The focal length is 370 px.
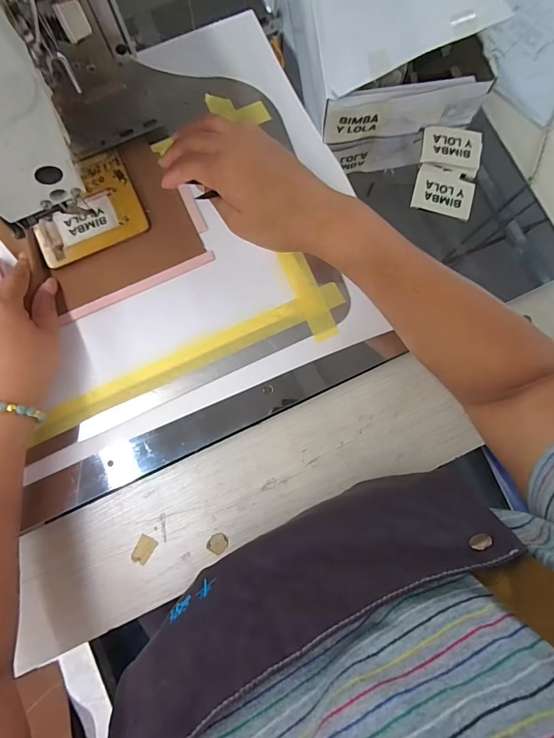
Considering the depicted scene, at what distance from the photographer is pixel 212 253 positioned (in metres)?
0.368

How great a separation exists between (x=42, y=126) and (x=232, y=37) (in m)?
0.293

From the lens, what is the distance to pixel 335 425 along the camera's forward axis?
14.27 inches

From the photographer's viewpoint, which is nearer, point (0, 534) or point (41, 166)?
point (41, 166)

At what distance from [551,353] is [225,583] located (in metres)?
0.298

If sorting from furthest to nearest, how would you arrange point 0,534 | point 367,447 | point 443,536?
1. point 367,447
2. point 0,534
3. point 443,536

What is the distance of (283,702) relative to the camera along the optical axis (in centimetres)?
18.8

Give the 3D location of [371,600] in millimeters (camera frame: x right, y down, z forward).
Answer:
(49, 120, 191)

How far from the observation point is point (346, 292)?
361mm

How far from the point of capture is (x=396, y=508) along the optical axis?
9.80 inches

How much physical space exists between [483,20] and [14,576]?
1.923ft

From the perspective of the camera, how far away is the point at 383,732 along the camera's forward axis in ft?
0.525

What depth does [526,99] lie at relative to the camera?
0.411 m

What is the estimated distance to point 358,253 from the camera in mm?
287

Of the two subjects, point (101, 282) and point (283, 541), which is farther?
point (101, 282)

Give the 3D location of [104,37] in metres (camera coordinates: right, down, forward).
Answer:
(-0.157, -0.301, 0.337)

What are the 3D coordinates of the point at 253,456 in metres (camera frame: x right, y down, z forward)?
(-0.023, 0.086, 0.361)

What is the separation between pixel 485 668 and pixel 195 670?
15.2 cm

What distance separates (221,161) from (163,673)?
339 mm

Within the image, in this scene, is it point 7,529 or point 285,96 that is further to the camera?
point 285,96

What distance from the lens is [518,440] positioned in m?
0.276

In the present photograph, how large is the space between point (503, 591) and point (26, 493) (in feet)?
1.260

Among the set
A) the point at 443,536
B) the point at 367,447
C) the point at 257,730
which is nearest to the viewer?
the point at 257,730
